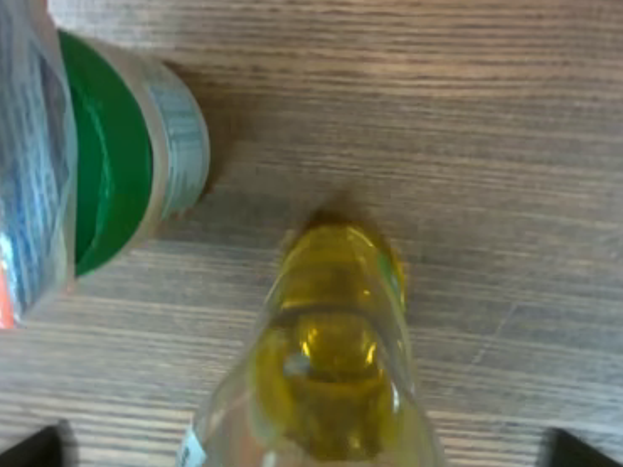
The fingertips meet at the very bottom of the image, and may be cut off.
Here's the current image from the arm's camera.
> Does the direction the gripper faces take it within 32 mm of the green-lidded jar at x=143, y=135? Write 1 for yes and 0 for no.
0
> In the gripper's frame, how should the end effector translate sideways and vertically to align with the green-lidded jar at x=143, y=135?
left: 40 mm, then up: 42 mm
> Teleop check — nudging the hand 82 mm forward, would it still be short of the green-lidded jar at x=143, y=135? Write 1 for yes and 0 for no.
0
